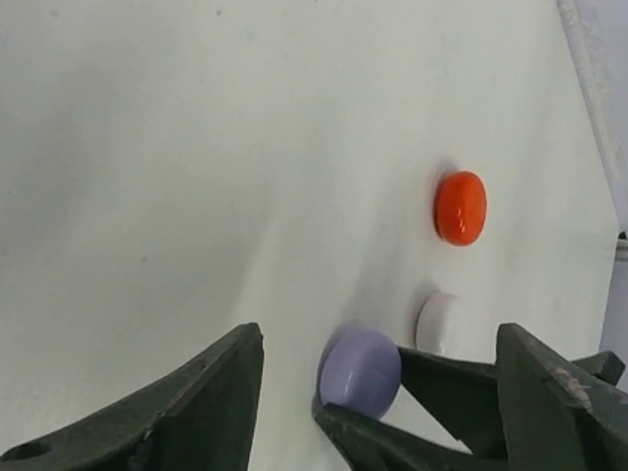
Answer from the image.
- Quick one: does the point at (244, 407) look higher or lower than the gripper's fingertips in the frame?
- lower
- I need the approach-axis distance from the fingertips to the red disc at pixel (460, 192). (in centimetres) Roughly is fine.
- 18 centimetres
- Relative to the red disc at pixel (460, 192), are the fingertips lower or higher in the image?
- lower
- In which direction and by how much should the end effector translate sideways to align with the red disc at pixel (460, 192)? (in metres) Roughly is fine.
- right: 0.05 metres
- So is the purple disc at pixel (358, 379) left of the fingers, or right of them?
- left
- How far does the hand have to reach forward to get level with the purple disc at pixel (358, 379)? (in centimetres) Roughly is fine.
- 5 centimetres
